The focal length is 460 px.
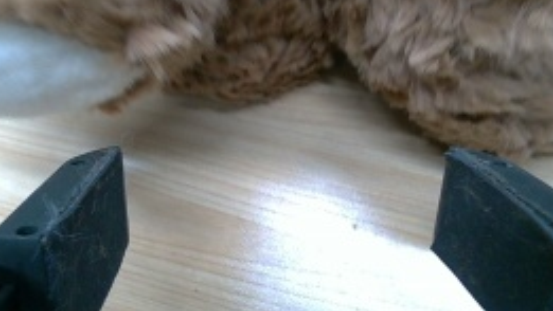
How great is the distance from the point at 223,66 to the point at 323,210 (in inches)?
2.18

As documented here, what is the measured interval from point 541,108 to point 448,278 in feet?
0.170

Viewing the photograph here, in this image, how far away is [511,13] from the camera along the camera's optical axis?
0.366ft

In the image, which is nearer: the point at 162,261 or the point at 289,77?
the point at 162,261

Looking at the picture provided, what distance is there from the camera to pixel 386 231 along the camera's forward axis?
0.143 meters

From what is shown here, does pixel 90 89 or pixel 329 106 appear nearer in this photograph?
pixel 90 89

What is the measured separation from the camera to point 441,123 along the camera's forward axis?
5.25 inches

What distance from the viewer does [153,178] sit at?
155 mm

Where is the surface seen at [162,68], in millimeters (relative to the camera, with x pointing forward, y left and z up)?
(91, 23, 17)

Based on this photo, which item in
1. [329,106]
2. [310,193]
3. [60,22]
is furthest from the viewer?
[329,106]

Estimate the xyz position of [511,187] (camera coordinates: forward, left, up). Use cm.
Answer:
(8.3, -4.1, -0.6)

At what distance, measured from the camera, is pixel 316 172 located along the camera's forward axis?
0.511ft

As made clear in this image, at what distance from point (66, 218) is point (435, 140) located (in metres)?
0.128

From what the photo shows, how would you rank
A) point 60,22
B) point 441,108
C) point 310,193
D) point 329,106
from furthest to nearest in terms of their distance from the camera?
point 329,106, point 310,193, point 441,108, point 60,22

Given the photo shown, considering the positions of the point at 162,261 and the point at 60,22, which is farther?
the point at 162,261

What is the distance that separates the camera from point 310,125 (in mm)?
168

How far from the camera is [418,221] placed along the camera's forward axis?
0.475ft

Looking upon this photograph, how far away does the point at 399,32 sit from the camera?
12.5 centimetres

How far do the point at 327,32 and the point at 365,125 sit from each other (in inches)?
1.42

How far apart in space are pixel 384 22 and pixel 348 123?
0.047 meters

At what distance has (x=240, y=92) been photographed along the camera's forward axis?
0.511ft

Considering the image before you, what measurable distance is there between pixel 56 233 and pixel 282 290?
7.9 cm

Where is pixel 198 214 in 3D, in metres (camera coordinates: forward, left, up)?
(0.147, 0.025, -0.019)
